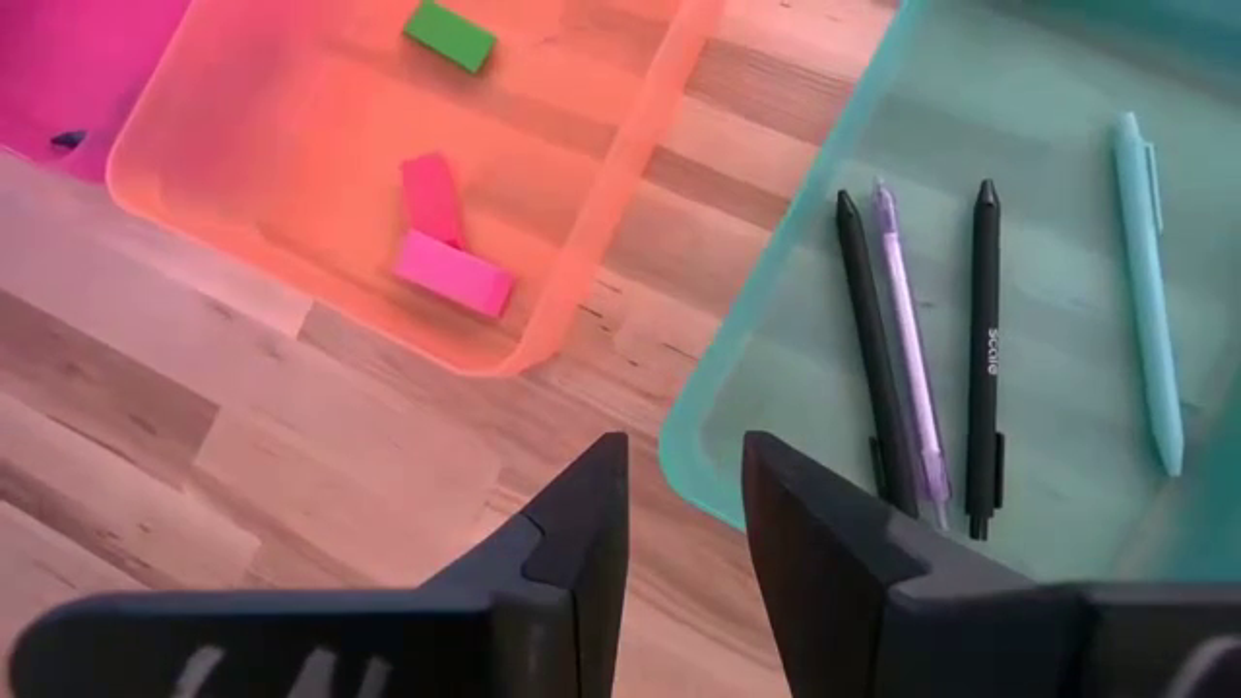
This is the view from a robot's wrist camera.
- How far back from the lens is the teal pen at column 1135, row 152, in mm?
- Approximately 257 millimetres.
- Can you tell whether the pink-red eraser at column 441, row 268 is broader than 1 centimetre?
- Yes.
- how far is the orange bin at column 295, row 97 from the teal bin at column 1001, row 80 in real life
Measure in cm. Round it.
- Approximately 33 centimetres.
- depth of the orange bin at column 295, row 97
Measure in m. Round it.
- Approximately 0.31 metres.
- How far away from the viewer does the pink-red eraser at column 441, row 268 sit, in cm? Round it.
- Approximately 28 centimetres.
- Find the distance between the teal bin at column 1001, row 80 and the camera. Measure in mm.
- Approximately 272 millimetres.
